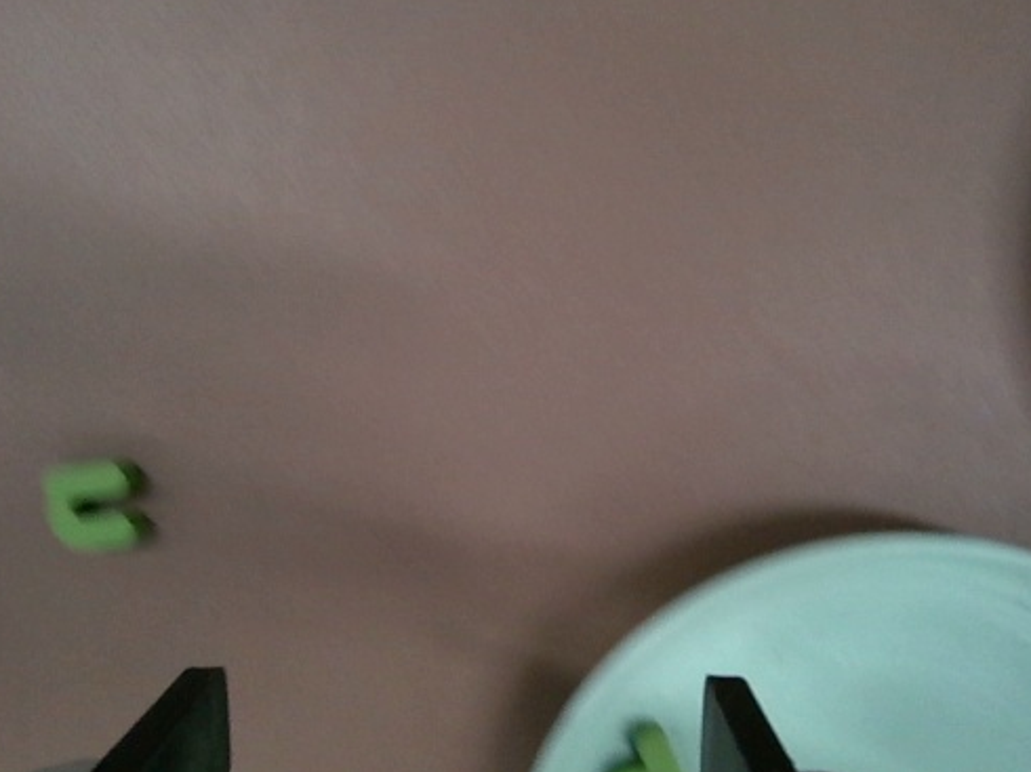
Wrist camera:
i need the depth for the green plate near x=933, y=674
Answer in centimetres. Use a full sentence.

The estimated depth of the green plate near x=933, y=674 from the camera is 22.3 cm.

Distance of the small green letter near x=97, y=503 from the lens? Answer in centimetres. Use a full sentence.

Measured from the camera, the small green letter near x=97, y=503 is 23.4 cm away.

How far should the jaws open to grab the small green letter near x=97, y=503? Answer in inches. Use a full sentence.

Edge to edge, the small green letter near x=97, y=503 spans 1.0 in.

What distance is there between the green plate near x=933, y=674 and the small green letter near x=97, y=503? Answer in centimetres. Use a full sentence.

The small green letter near x=97, y=503 lies at a distance from the green plate near x=933, y=674 of about 24.0 cm.

